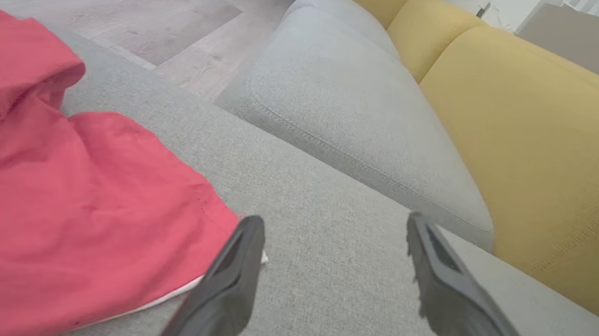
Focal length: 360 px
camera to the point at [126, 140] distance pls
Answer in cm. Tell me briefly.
I'd estimate 24.6 cm.
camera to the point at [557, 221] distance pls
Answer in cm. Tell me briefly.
I'd estimate 60.5 cm.
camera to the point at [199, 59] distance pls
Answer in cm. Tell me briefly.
I'd estimate 140.3 cm.
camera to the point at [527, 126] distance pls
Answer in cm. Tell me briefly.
I'd estimate 79.6 cm.
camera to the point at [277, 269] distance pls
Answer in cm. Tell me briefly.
I'd estimate 23.7 cm.
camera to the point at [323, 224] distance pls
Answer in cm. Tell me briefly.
I'd estimate 30.4 cm.
